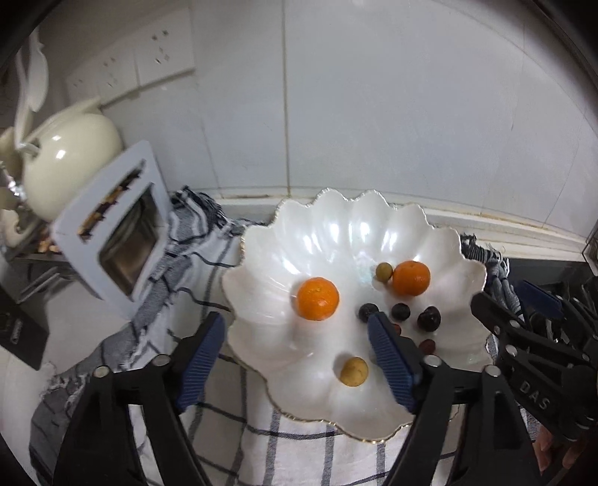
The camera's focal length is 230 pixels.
The extra depth of the white scalloped bowl at (262, 262) over the spot at pixel (202, 344) is sixteen centimetres.
The distance between the lens and the spot at pixel (227, 420) is seventeen centimetres.
In camera coordinates, the steel pot at (123, 239) has a depth of twenty-three centimetres.
The spot at pixel (406, 185) is at a depth of thirty centimetres.
The Euclidean distance from the steel pot at (123, 239) to the spot at pixel (227, 420) measures twenty-four centimetres.
